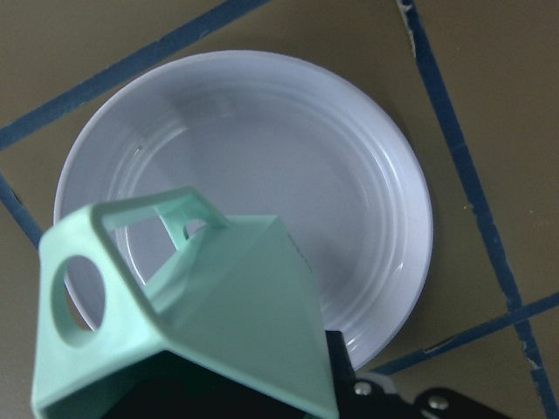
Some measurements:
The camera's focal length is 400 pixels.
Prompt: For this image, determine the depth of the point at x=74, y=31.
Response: 20.9 cm

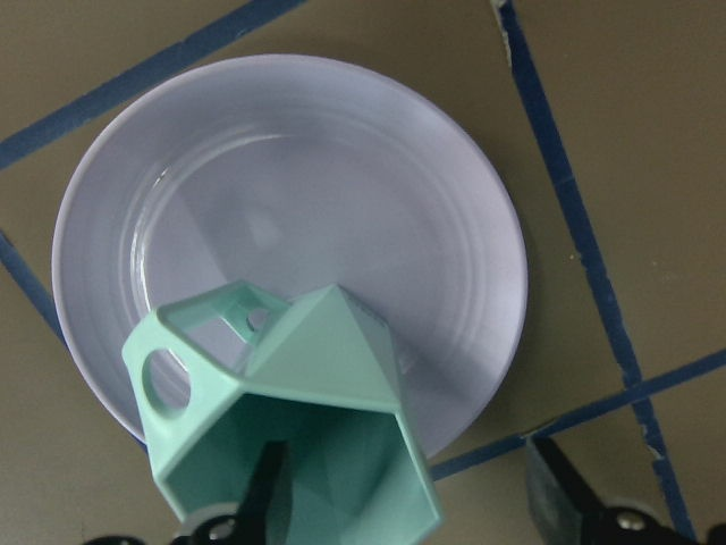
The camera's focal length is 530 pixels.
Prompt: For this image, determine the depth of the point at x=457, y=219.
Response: 23.0 cm

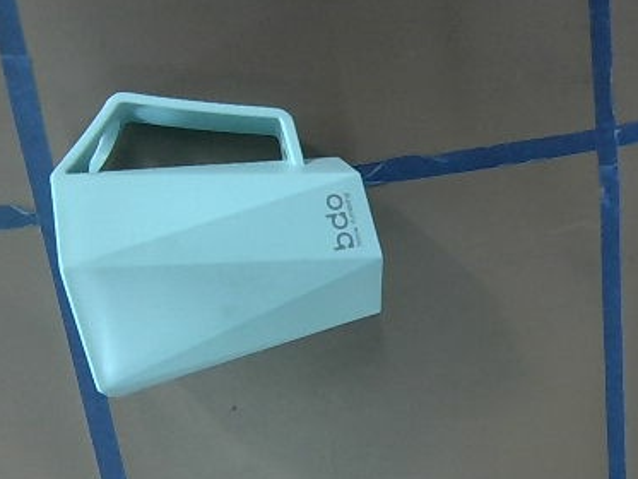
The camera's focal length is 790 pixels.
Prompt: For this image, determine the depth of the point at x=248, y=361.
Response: 35.6 cm

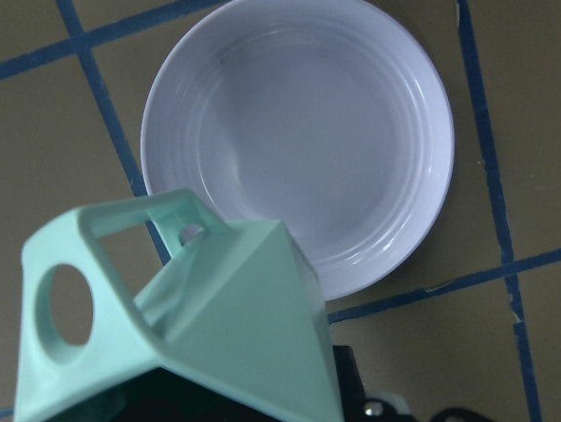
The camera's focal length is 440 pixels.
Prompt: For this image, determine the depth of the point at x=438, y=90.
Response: 27.3 cm

